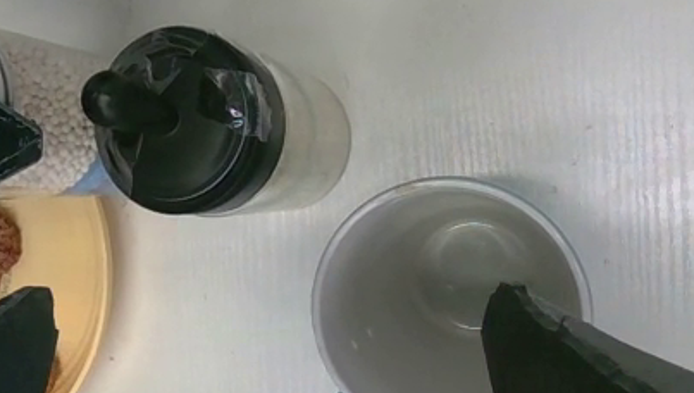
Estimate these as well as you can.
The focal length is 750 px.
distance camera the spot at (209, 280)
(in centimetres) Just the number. 35.8
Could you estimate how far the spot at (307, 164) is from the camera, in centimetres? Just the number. 28.3
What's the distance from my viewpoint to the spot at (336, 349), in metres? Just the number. 0.236
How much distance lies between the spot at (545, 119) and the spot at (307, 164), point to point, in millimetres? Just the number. 104
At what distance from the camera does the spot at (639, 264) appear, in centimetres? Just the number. 30.9
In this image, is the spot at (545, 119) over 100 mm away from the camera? yes
